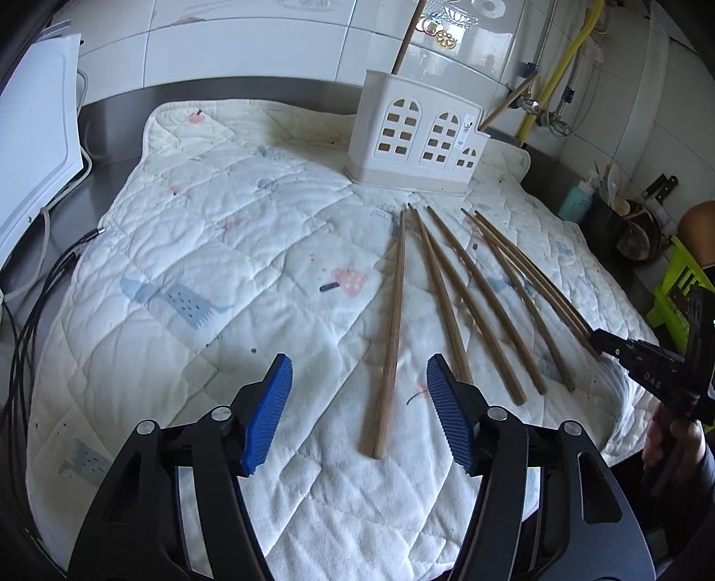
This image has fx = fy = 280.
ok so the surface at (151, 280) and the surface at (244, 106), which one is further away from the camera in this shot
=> The surface at (244, 106), it's more distant.
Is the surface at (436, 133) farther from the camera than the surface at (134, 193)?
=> Yep.
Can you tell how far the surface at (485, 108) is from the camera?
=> The depth is 45.2 centimeters.
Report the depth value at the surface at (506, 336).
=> About 19.3 centimeters from the camera.
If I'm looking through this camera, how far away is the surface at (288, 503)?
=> It's about 9.0 centimeters away.
